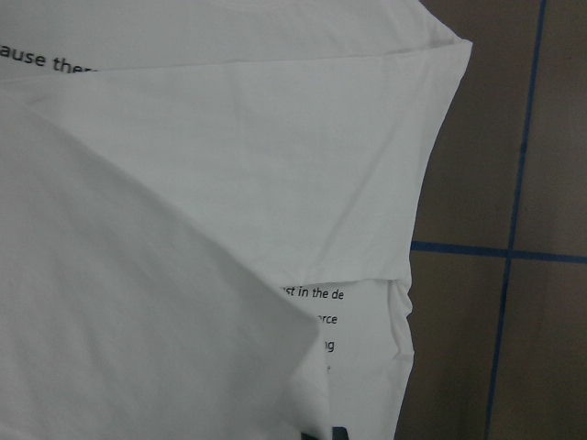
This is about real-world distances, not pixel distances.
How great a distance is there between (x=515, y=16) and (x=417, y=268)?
331 millimetres

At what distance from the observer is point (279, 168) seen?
0.36 m

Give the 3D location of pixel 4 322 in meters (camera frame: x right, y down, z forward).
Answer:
(-0.163, 0.056, 0.239)

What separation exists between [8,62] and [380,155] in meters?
0.30

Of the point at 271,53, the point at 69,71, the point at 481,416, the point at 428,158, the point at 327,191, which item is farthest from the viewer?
the point at 481,416

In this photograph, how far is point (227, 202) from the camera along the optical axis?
34.0cm

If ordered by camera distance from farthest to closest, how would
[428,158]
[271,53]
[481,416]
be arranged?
[481,416] > [428,158] > [271,53]

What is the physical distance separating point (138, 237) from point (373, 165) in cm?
24.1

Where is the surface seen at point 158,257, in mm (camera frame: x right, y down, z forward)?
(-78, 20, 246)

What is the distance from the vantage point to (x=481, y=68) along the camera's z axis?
1.593ft

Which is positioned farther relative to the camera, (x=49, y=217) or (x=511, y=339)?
(x=511, y=339)

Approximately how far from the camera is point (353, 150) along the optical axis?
39.8cm

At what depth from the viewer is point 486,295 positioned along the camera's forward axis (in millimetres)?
512

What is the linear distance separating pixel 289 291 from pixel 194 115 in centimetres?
16.6

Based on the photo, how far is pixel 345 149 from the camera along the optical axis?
393 millimetres

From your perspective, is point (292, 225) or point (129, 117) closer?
point (129, 117)

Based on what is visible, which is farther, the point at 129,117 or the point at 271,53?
the point at 271,53

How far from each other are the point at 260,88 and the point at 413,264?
0.782 ft

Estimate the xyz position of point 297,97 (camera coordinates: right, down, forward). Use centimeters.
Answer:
(0.3, -10.7, 36.7)

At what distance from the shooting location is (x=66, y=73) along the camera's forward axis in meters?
0.28

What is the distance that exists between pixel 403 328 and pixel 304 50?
28.6cm

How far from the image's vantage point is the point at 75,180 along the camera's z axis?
0.25m

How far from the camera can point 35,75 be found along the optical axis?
272 mm
